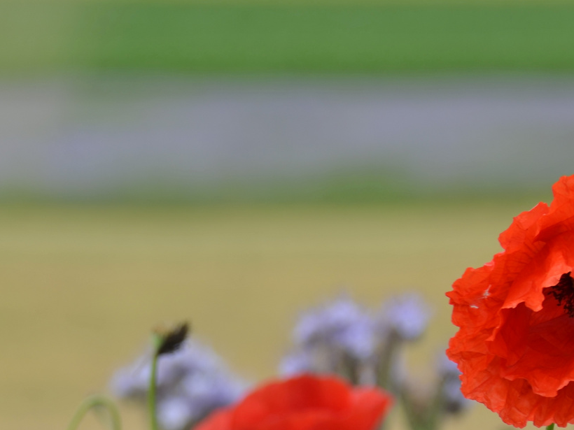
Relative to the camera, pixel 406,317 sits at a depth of 72.6 centimetres.
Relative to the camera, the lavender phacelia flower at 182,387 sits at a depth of 74.9 centimetres.
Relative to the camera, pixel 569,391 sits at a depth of 44.5 centimetres.
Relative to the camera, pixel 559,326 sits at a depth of 46.9 centimetres.
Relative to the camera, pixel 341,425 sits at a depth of 57.3 centimetres.
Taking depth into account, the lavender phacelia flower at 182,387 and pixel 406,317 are 10.3 centimetres apart.
